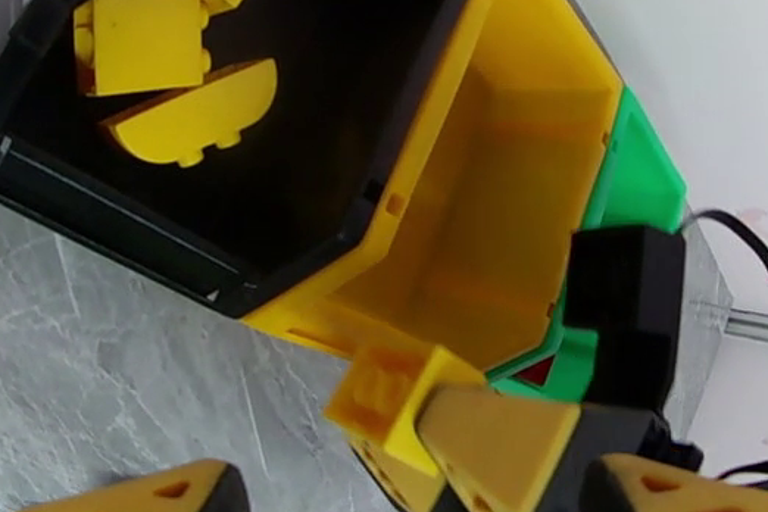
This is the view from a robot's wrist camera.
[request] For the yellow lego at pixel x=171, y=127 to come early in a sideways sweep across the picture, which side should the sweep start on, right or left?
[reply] left
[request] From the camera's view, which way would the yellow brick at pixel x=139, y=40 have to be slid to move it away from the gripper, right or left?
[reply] left
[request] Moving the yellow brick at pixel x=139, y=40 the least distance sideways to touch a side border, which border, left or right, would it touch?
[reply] left
